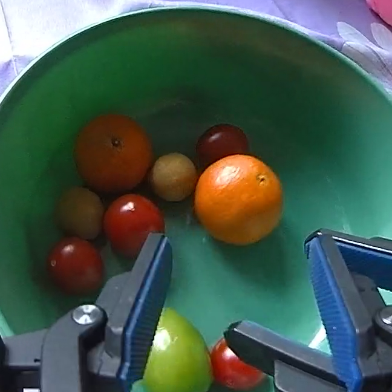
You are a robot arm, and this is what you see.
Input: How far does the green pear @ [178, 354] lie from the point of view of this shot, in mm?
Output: 132 mm
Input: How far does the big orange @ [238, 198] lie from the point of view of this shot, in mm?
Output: 170 mm
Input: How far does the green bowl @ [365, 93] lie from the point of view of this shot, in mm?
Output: 195 mm
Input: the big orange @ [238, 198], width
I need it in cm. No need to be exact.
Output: 4 cm
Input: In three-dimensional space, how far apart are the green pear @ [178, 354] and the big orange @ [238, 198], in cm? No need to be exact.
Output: 8 cm
